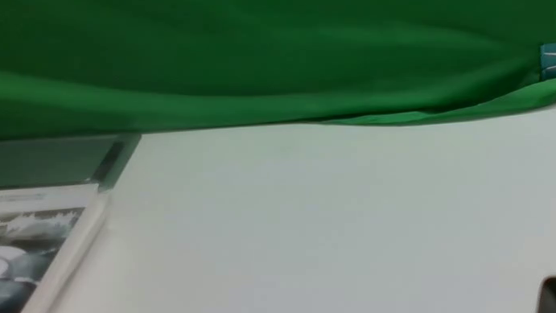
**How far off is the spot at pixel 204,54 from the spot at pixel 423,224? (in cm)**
26.9 cm.

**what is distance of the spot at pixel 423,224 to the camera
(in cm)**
47.2 cm.

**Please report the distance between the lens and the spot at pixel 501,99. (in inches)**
23.9 in.

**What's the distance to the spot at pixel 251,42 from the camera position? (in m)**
0.629 m.

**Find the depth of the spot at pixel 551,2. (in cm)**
58.3 cm.

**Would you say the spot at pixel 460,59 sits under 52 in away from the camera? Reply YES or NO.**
YES.

